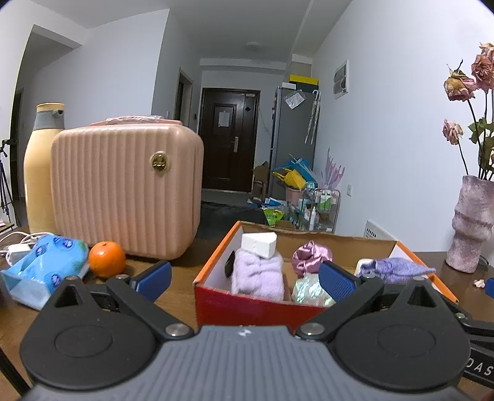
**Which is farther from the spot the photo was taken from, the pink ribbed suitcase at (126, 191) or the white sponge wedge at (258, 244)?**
pink ribbed suitcase

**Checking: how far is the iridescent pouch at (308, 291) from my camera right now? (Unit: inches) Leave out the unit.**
10.3

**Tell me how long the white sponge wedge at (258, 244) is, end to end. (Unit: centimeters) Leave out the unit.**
4.5

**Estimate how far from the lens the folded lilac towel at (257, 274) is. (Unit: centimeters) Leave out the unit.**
24.4

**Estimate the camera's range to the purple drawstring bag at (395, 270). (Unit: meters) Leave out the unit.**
0.227

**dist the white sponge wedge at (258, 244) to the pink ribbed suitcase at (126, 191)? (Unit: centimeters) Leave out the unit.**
22.5

